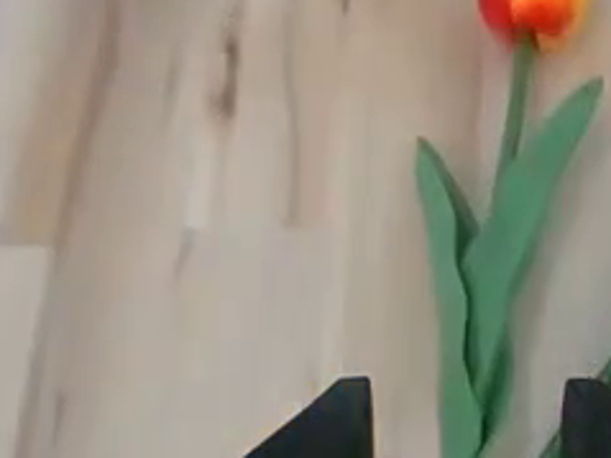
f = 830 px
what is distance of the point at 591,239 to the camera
20.5 centimetres
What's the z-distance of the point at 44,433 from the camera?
24.5 centimetres
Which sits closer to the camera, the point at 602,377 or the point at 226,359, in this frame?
The point at 602,377
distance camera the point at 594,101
21.5 centimetres
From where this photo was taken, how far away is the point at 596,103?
21.6 centimetres
